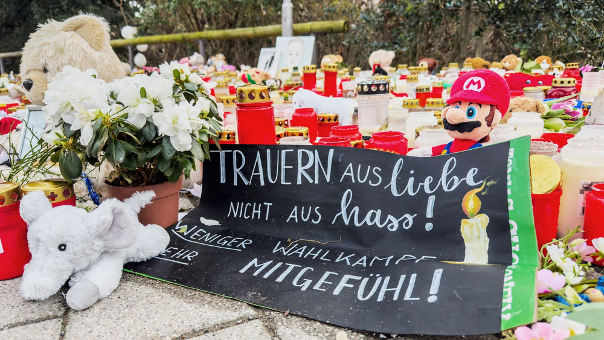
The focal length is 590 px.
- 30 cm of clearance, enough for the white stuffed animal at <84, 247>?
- Yes.
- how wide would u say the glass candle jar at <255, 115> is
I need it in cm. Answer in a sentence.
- In reality, the glass candle jar at <255, 115> is 7.4 cm wide.
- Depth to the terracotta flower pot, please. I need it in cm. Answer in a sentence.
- The z-distance from the camera to the terracotta flower pot is 107.8 cm.
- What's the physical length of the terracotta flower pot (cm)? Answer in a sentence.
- The overall length of the terracotta flower pot works out to 13.4 cm.
